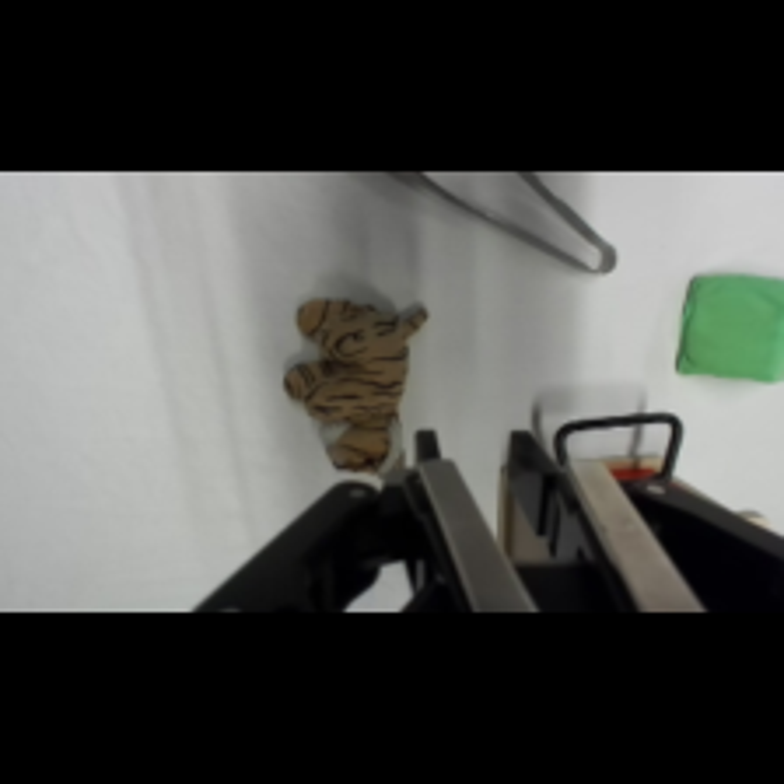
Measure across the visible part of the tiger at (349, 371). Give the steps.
True size ≈ 11.3 cm
Edge pixels: (332, 456), (364, 305)
Size in pixels = √((364 − 332)² + (456 − 305)²) = 154 px
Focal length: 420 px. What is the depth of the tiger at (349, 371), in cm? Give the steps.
Depth = focal length × true size / size in pixels = 420 × 11.3 / 154 = 30.8 cm
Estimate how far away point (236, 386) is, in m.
0.340
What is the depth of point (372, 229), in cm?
31.6
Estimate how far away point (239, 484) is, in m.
0.362
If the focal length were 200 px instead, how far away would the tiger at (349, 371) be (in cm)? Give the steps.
Depth = focal length × true size / size in pixels = 200 × 11.3 / 154 = 14.7 cm
